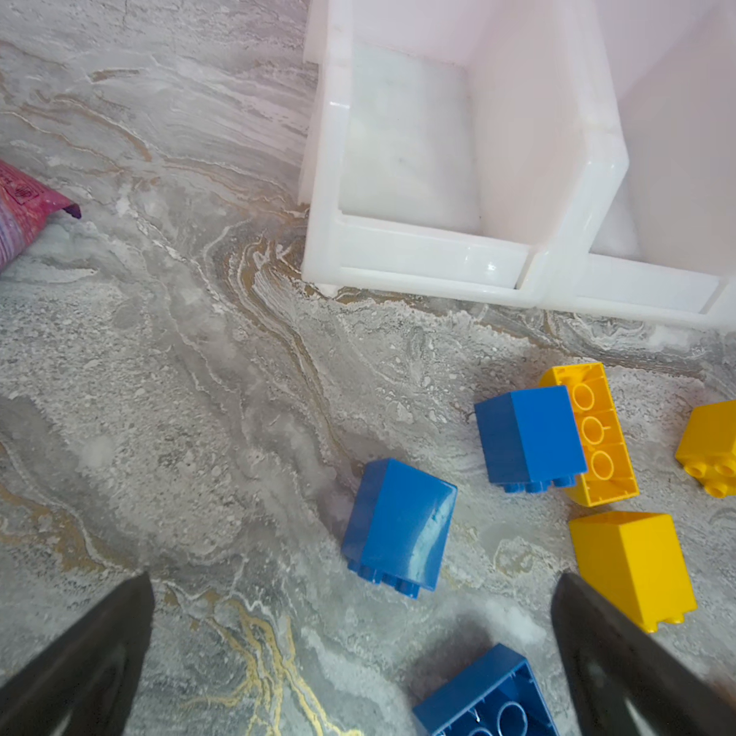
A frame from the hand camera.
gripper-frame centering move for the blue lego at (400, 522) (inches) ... 0.7 right / 1.5 down
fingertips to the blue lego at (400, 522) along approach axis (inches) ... 2.2
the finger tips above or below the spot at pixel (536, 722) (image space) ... above
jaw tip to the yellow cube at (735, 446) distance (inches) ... 9.2
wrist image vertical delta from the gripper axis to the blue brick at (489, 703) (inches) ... 4.0 down
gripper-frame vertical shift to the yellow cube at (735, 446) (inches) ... 1.8 down
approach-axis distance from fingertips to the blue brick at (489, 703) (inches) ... 1.1
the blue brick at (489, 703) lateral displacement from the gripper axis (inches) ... 2.2 right
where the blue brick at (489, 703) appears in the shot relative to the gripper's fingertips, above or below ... below
